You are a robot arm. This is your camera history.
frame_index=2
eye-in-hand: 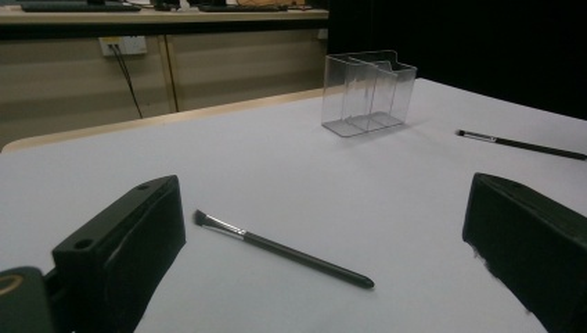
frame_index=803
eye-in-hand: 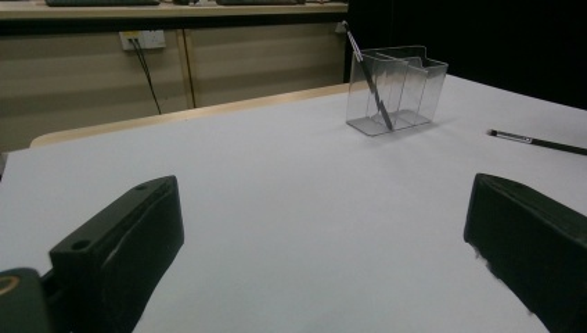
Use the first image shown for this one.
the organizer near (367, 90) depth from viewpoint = 395 millimeters.
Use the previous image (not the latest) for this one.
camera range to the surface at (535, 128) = 466 millimeters.
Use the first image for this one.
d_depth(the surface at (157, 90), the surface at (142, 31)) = 474 millimeters.
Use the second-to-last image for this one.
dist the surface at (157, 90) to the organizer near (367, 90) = 1306 millimeters.
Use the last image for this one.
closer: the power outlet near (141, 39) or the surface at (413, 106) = The surface at (413, 106).
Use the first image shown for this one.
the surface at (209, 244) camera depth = 238 millimeters.
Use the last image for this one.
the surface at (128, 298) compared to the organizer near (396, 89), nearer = The surface at (128, 298).
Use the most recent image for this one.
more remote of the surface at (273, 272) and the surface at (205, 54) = The surface at (205, 54).
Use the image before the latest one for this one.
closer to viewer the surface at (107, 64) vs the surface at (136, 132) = The surface at (136, 132).
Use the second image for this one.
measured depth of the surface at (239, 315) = 184 millimeters.
